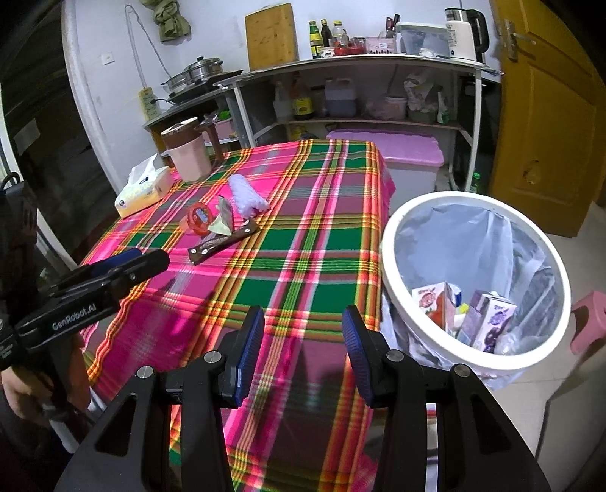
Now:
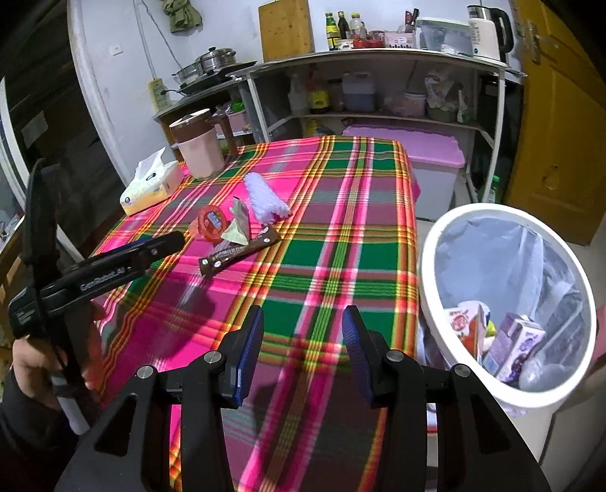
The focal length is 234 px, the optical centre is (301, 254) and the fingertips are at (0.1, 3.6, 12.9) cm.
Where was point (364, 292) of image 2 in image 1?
[330, 268]
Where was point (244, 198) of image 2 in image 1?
[229, 197]
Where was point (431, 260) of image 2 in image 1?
[391, 241]
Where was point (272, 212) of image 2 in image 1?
[252, 206]
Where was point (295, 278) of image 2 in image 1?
[271, 260]
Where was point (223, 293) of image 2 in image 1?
[208, 276]
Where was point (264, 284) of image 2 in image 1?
[244, 267]
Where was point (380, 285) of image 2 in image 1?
[345, 262]
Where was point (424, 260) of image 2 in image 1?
[385, 240]
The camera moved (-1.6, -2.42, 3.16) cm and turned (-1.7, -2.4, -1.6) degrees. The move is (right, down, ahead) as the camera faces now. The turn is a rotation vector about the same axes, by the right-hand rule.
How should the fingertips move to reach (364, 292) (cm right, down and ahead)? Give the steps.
Same point in image 1: (330, 268)
Lens distortion: small
With the camera's turn undone = (330, 268) rotated by (1.7, 2.4, 1.6) degrees = (340, 262)
Shift in y = 262 - 292 = -30 px
Pixels from centre = 262 - 254 = 8 px
Depth = (focal length · move down - pixels from centre · move ahead) / shift = (234 · (-2.42) - 8 · 3.16) / (-30) = (-566.28 - 25.28) / (-30) = -591.56 / (-30) = 19.7 cm
Right of the camera ≈ 5.5 cm
Down from the camera ≈ 3.3 cm
From the fingertips = (right, down, depth) - fingertips = (5.5, 3.3, 19.7) - (0.1, 3.6, 12.9) = (5.4, -0.3, 6.8) cm
Would closing now pinch that exact spot? no
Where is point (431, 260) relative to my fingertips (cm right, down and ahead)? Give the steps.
Same point in image 1: (391, 241)
Lens distortion: too large to triangulate
Depth by eye ≈ 18.6 cm
Right of the camera ≈ 11.6 cm
Down from the camera ≈ 0.6 cm
From the fingertips = (right, down, depth) - fingertips = (11.6, 0.6, 18.6) - (0.1, 3.6, 12.9) = (11.5, -3.0, 5.7) cm
Would closing now pinch that exact spot? no
